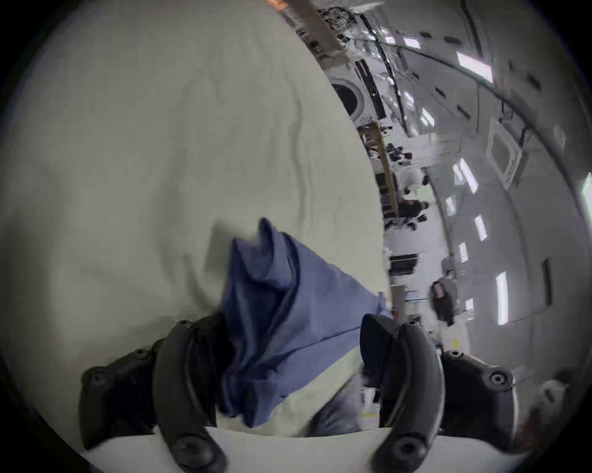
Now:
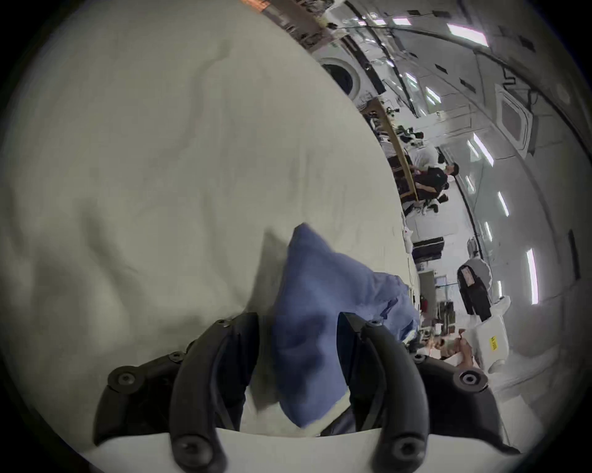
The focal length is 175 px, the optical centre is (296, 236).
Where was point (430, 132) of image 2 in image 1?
[419, 153]
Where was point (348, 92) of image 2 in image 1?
[350, 112]
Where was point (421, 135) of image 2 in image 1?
[410, 155]
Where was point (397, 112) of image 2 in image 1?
[390, 129]
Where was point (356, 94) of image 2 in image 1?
[358, 115]
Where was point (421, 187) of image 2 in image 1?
[403, 205]
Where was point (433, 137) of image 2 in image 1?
[421, 158]
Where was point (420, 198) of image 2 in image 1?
[400, 215]
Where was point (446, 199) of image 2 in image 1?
[425, 218]
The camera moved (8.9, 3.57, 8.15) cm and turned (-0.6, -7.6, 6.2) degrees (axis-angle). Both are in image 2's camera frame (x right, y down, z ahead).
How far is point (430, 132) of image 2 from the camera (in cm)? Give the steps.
Match in image 1: (419, 153)
Lens distortion: too large to triangulate
Estimated depth ≈ 441.5 cm
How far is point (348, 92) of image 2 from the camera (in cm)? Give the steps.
Match in image 1: (350, 112)
Lens distortion: too large to triangulate
Estimated depth ≈ 106.6 cm
